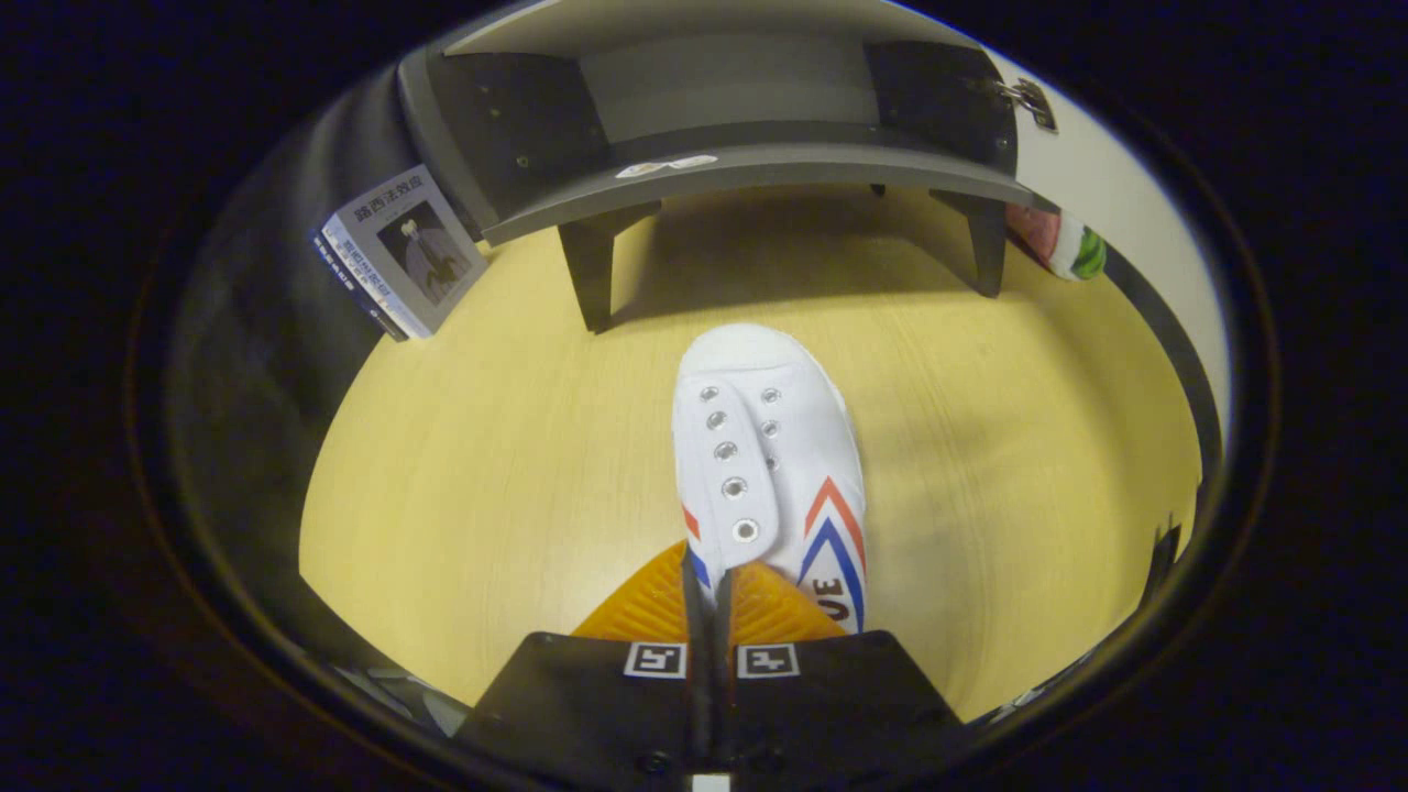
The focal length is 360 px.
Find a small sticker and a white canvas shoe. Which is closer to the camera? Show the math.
Small sticker: at (657, 658), depth ≈ 6.5 cm
White canvas shoe: at (770, 482), depth ≈ 12.9 cm
Comparison: 6.5 < 12.9
Answer: small sticker
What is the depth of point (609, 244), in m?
0.213
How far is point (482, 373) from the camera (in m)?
0.267
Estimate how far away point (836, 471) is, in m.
0.134
